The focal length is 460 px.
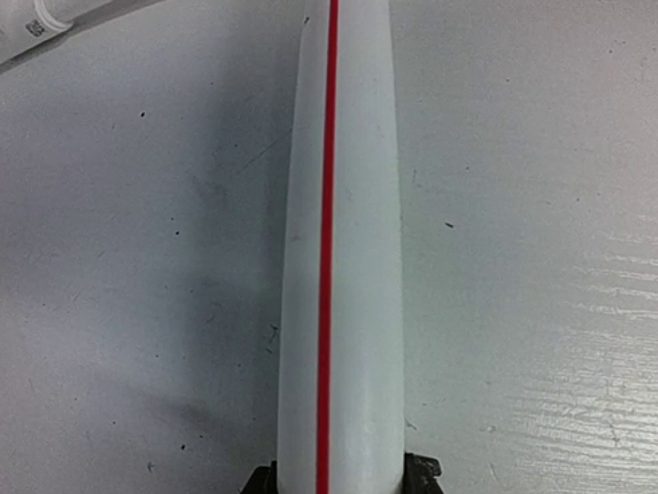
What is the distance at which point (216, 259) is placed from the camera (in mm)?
124

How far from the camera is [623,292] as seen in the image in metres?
0.092

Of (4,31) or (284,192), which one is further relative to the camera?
(4,31)

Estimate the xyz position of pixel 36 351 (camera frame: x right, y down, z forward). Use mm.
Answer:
(-101, 36, 133)

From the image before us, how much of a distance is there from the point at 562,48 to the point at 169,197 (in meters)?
0.130

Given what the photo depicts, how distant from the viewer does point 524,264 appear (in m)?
0.101

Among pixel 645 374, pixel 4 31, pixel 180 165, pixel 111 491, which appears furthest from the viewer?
pixel 4 31

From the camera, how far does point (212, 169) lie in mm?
135

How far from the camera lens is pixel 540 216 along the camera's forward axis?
4.10 inches

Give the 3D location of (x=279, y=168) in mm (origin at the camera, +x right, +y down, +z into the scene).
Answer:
(-14, -23, 129)

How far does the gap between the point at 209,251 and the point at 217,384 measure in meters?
0.037

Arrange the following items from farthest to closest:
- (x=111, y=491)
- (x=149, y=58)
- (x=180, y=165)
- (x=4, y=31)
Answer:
(x=4, y=31) > (x=149, y=58) > (x=180, y=165) > (x=111, y=491)

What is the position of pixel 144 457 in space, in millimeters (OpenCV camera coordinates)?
(-52, 58, 111)

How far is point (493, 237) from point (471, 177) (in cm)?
1.7

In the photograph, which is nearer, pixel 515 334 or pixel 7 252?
pixel 515 334

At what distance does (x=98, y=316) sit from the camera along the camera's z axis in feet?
0.427

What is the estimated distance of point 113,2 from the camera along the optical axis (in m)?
0.187

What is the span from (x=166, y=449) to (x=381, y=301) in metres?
0.072

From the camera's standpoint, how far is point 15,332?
139 mm

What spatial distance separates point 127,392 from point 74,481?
0.124 ft

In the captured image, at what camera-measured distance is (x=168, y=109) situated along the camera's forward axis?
0.495ft

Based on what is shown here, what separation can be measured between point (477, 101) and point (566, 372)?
0.249ft
